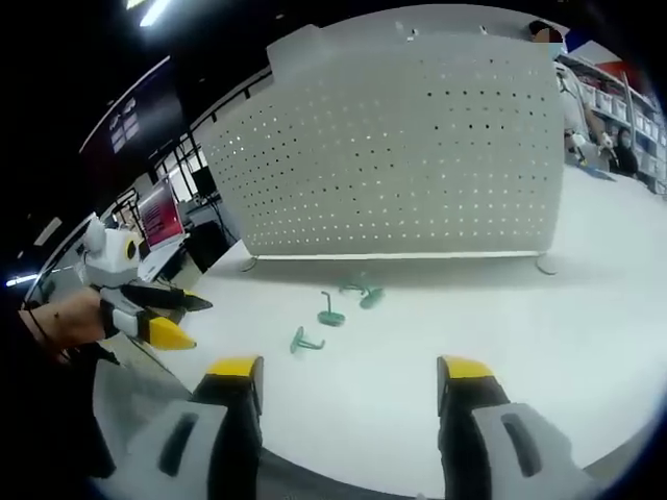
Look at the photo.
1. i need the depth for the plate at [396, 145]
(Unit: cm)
29.4 cm
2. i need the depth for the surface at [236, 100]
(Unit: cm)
305.3 cm
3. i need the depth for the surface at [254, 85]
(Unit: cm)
279.3 cm
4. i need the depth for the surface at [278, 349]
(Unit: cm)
30.9 cm
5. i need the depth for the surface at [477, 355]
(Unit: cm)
21.5 cm
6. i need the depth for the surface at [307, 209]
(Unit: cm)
42.2 cm
